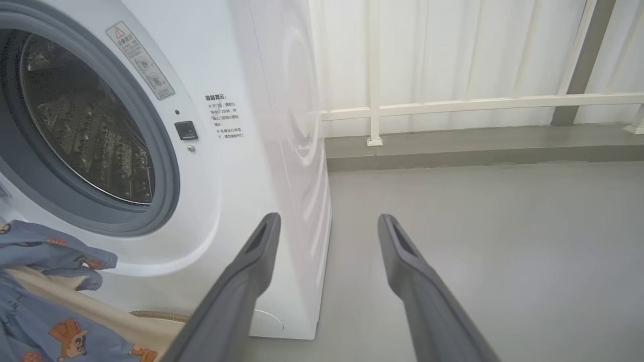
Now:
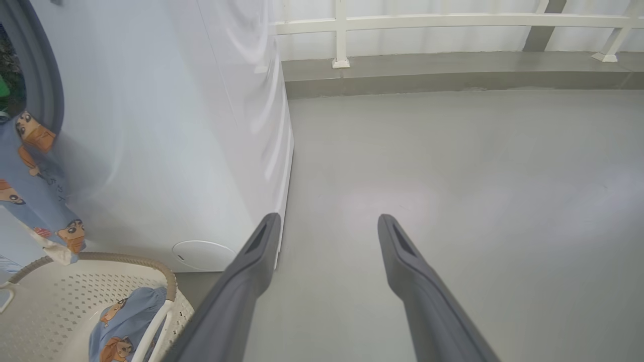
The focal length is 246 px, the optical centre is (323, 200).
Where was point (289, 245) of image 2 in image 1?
[327, 314]
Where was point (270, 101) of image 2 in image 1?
[317, 188]
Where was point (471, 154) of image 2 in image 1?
[503, 230]
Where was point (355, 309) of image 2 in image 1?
out of view
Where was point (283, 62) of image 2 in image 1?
[325, 140]
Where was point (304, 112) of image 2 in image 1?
[341, 185]
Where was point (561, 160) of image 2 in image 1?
[599, 238]
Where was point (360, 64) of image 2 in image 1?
[392, 142]
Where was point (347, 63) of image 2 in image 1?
[380, 142]
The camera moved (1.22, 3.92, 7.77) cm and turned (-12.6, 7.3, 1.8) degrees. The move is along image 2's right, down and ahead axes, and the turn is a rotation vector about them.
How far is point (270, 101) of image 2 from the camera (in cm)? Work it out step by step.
Same point in image 1: (317, 188)
Lens distortion: small
Without the rotation = (317, 188) rotated by (12.6, -7.3, -1.8) degrees = (283, 132)
Disparity in y = 132 - 101 = 31 px
Pixels from centre = 132 - 200 = -68 px
Depth = (focal length * move down - pixels from centre * move ahead) / disparity = (246 * 3.92 - (-68) * 7.77) / 31 = (964.32 - (-528.36)) / 31 = 1492.68 / 31 = 48.2 cm
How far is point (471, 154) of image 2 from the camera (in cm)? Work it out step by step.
Same point in image 1: (503, 230)
Lens distortion: small
Without the rotation = (503, 230) rotated by (12.6, -7.3, -1.8) degrees = (459, 171)
Disparity in y = 171 - 154 = 17 px
Pixels from centre = 171 - 200 = -29 px
Depth = (focal length * move down - pixels from centre * move ahead) / disparity = (246 * 3.92 - (-29) * 7.77) / 17 = (964.32 - (-225.33)) / 17 = 1189.65 / 17 = 70.0 cm
